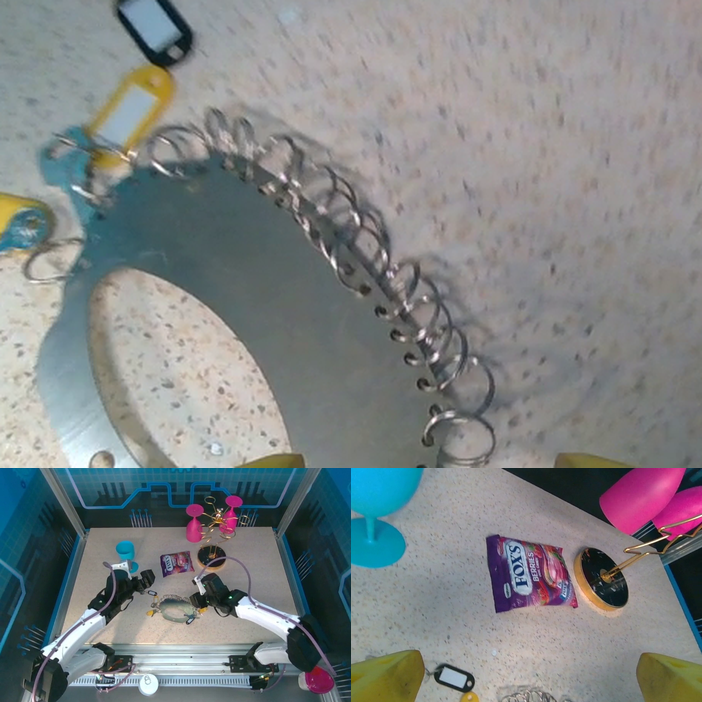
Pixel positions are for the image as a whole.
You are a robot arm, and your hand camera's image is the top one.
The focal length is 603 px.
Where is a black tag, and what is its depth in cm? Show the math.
Pixel: (155, 23)
Edge pixels: (133, 41), (175, 10)
Span in pixels = sqrt((175 - 133)^2 + (41 - 10)^2) = 52 px
Physical span ≈ 2.2 cm
Depth = focal length * physical span / span in pixels = 603 * 2.2 / 52 = 25.5 cm
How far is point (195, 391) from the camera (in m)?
0.214
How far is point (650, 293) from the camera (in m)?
0.204
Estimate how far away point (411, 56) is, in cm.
23.9
